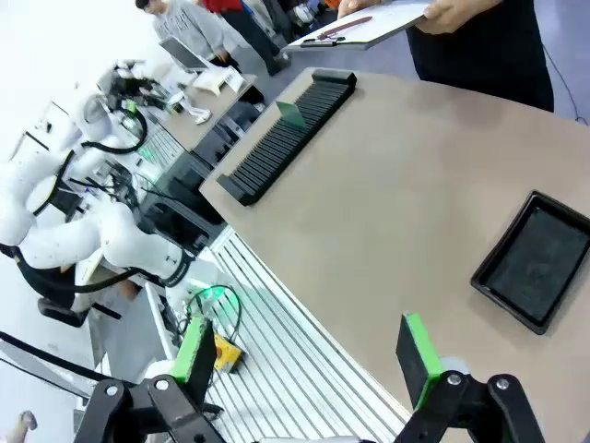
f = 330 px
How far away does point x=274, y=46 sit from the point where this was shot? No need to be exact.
330 cm
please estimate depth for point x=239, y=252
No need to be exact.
107 cm
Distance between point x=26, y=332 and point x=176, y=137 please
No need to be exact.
226 cm
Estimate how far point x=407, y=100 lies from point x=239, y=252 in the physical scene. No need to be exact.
68 cm
